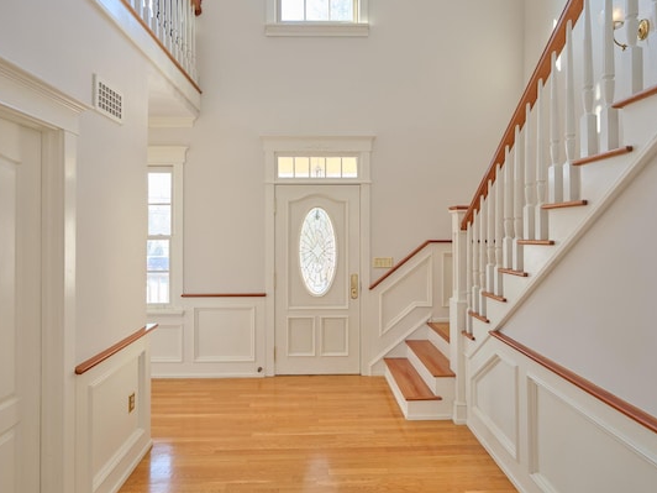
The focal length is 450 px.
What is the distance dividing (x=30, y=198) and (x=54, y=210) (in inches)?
4.1

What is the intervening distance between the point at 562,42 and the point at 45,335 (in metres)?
2.83

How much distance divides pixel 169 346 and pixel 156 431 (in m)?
1.35

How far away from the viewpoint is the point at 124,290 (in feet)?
8.71

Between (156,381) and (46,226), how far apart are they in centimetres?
298

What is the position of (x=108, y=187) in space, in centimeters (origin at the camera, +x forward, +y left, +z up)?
(243, 120, 32)

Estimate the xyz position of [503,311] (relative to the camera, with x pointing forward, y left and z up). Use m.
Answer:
(2.80, -1.07, -0.40)

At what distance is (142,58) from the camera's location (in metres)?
2.88

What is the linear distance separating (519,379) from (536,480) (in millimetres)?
498

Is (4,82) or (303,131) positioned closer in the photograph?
(4,82)

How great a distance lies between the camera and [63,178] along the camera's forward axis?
1.97 metres

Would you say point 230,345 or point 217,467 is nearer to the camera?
point 217,467

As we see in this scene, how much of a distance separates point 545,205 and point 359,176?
2583 millimetres

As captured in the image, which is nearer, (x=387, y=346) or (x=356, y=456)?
(x=356, y=456)

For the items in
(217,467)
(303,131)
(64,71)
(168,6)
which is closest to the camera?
(64,71)

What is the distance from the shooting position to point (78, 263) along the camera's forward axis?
6.98 ft

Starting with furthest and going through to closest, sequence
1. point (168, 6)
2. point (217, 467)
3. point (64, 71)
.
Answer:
point (168, 6) → point (217, 467) → point (64, 71)

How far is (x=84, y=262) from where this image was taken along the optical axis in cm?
219

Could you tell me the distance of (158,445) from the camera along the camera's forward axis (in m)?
3.13

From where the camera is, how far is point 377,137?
15.3 feet

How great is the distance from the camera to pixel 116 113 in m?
2.49

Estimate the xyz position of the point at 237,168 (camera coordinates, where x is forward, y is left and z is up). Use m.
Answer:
(4.60, 0.93, 0.80)

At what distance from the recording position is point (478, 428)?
326 cm
